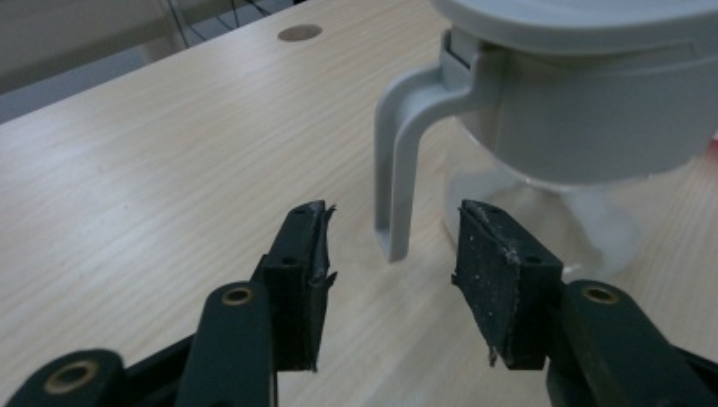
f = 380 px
[request] For my depth test, please say which of the side handle at (390, 158) and the surface at (481, 274) is the farther object.
[reply] side handle at (390, 158)
[request] Distance, the surface at (295, 64) to the side handle at (390, 158)? Give it in inches.
[reply] 10.6
[request] nearer the camera? the surface at (364, 216) or the surface at (295, 64)
[reply] surface at (364, 216)
[request] What depth would a depth sensor at the camera report for the surface at (652, 216)? Give it in inches.
[reply] 7.2
[request] Find the distance between the surface at (673, 216) and the camera. Give it in inches.
[reply] 7.2
